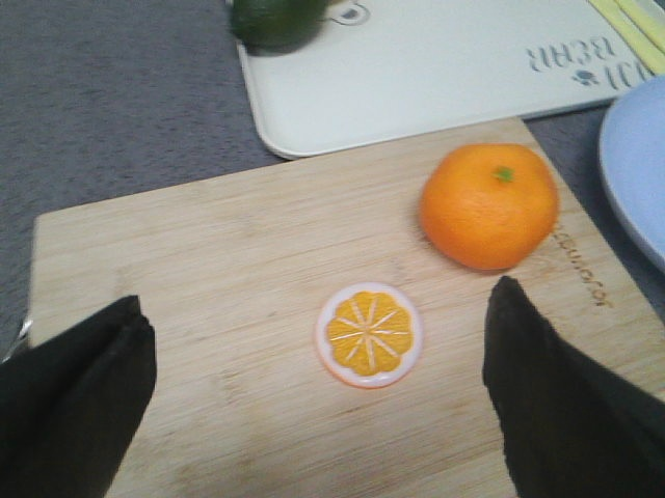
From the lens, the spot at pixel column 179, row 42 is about 440mm away.
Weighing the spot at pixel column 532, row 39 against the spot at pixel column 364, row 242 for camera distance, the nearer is the spot at pixel column 364, row 242.
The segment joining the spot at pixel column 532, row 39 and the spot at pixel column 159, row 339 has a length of 384mm.
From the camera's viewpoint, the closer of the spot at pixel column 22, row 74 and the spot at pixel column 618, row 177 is the spot at pixel column 618, row 177.
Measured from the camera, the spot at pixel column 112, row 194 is 342mm away.
